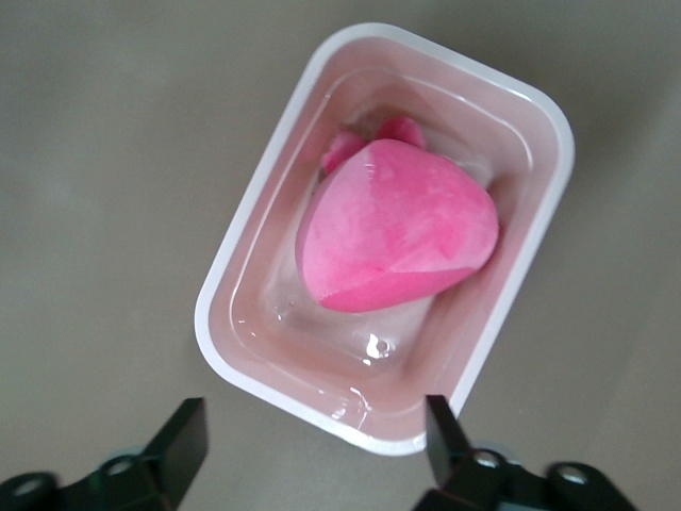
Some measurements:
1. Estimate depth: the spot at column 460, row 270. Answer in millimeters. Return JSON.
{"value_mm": 347}
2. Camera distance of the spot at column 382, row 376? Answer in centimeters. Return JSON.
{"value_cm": 46}
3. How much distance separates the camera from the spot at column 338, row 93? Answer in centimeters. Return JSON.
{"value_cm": 39}
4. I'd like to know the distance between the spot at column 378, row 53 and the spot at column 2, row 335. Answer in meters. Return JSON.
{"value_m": 0.53}
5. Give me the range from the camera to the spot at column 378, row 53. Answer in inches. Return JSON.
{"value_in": 14}
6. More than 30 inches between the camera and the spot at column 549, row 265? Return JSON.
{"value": false}
